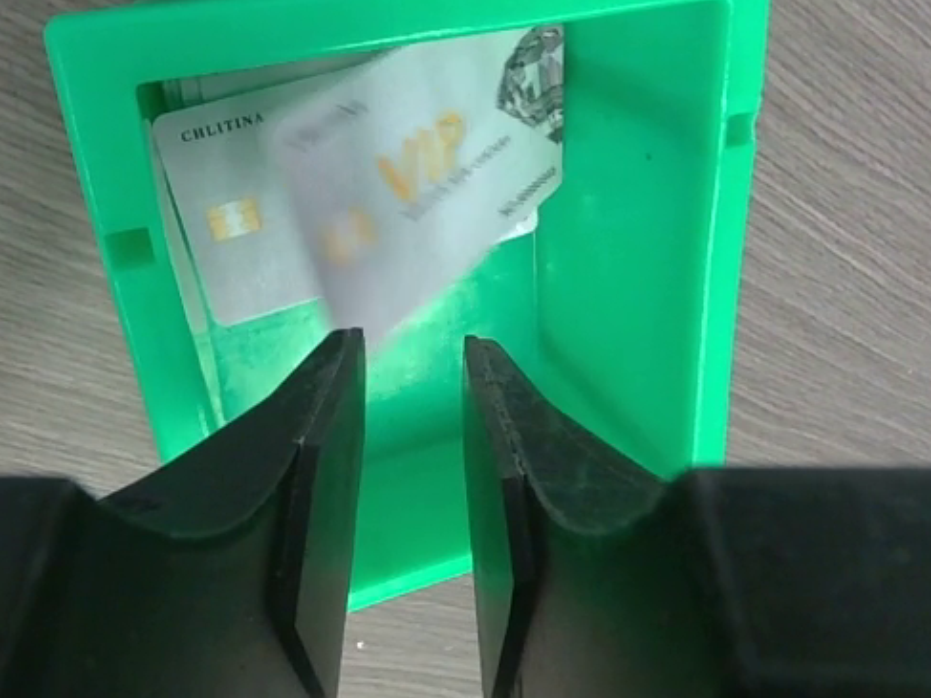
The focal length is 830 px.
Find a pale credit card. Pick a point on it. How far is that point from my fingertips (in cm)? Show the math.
Where the fingertips would meet: at (406, 349), depth ≈ 14.9 cm
Pale credit card: at (415, 150), depth ≈ 19.0 cm
Ahead = object depth − fingertip depth = 19.0 − 14.9 = 4.1 cm
Right of the fingertips ≈ 0.1 cm
Down from the fingertips ≈ -4.1 cm
Total distance = √(ahead² + right² + down²) = √(4.1² + 0.1² + (-4.1)²) = 5.8 cm
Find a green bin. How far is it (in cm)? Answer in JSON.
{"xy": [601, 297], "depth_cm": 21.3}
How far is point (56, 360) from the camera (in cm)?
21.2
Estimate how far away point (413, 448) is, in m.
0.26
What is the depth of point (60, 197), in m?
0.20
